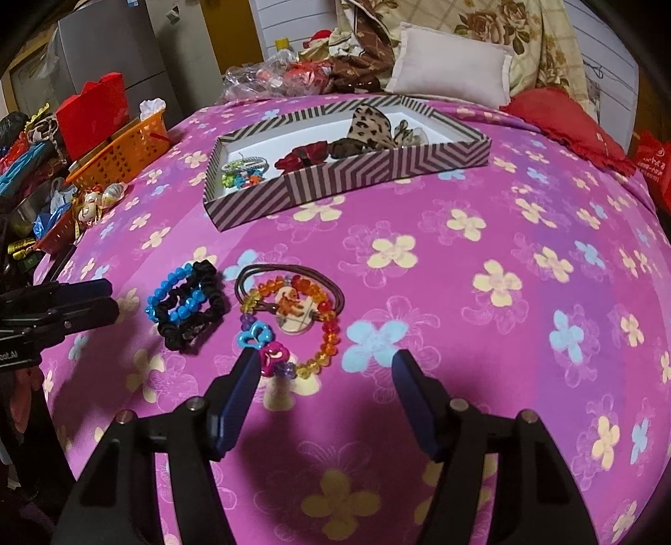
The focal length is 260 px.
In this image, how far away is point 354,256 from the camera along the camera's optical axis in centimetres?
18.8

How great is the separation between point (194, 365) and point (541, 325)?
0.238 meters

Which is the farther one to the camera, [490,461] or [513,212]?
[513,212]

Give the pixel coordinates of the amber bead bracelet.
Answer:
[312, 323]

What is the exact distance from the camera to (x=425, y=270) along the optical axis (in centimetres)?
17.0

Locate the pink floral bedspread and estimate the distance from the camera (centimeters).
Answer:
(482, 293), 15.1 centimeters

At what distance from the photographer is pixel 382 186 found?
239 mm

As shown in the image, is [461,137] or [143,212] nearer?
[461,137]

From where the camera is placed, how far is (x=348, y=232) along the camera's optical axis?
204mm

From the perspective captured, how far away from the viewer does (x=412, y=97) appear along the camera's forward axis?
2.007ft

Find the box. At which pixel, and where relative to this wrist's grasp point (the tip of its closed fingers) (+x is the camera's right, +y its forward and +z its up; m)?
(335, 184), offset (0.010, 0.100, 0.133)

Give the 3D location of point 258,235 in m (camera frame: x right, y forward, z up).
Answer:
(-0.058, 0.220, 0.045)

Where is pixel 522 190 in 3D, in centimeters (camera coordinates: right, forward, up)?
(22.9, 21.4, 11.1)

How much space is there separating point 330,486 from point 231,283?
15.6 cm

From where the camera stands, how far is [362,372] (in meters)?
0.135

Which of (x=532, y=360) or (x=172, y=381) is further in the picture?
(x=172, y=381)

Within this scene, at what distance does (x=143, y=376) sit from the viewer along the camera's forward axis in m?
0.151

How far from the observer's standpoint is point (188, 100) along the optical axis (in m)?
1.246

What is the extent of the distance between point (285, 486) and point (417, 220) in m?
0.212

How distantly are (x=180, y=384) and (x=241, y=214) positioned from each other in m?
0.156
